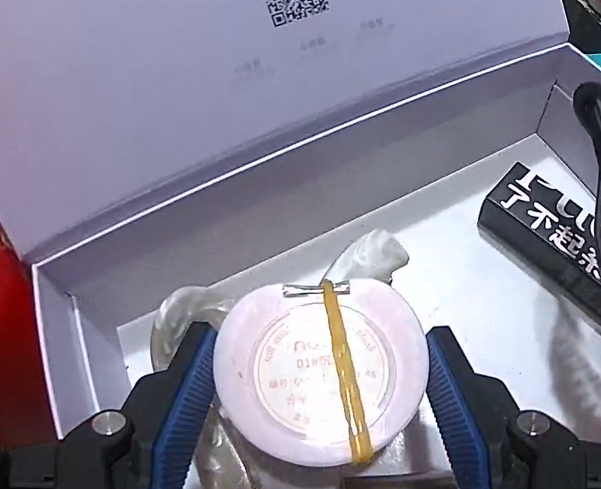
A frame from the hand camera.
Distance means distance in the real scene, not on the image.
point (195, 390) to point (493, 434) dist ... 6.3 centimetres
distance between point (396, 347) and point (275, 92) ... 8.0 centimetres
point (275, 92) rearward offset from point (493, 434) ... 5.5 centimetres
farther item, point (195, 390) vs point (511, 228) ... point (511, 228)
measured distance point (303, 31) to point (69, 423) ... 13.0 centimetres
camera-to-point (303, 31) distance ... 12.6 centimetres
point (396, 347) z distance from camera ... 11.1 centimetres
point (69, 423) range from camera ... 10.8 centimetres
